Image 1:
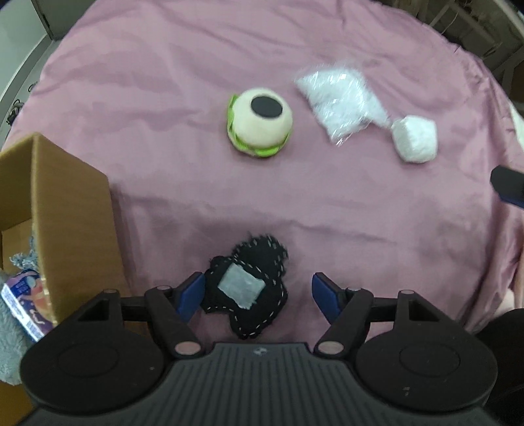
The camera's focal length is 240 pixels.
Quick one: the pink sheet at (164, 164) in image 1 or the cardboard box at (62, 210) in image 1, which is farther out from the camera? the pink sheet
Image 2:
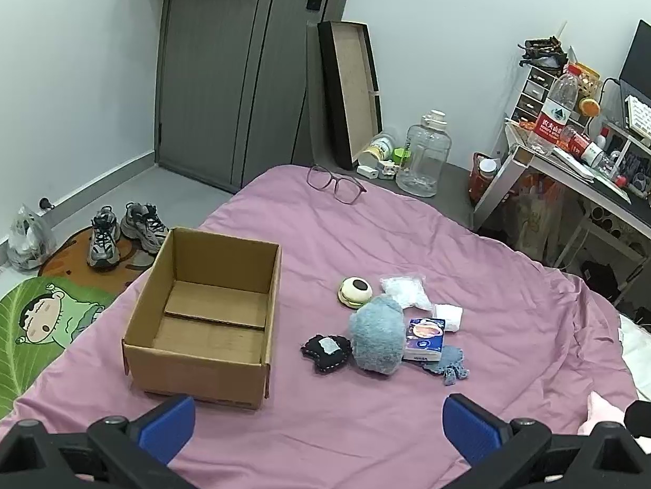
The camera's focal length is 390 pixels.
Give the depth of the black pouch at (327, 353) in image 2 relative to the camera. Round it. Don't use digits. fifty-two centimetres
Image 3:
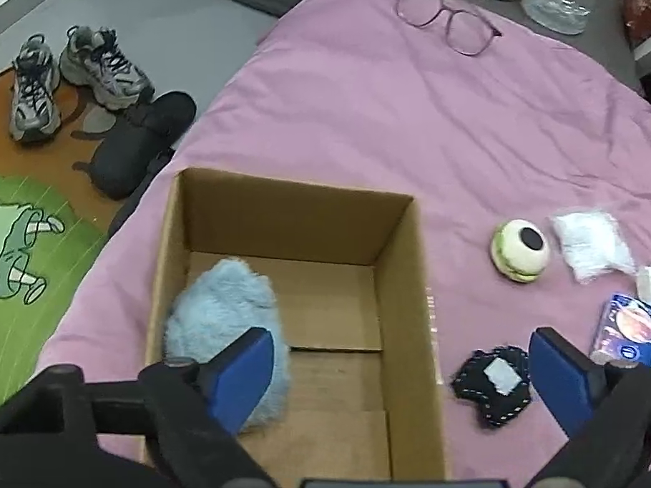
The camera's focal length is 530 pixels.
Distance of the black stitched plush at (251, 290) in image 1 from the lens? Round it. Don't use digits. fifteen centimetres
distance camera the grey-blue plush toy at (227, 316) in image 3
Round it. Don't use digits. twenty-eight centimetres
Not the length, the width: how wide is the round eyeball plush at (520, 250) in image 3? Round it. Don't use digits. five centimetres
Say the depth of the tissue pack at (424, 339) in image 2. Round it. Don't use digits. fifty-three centimetres
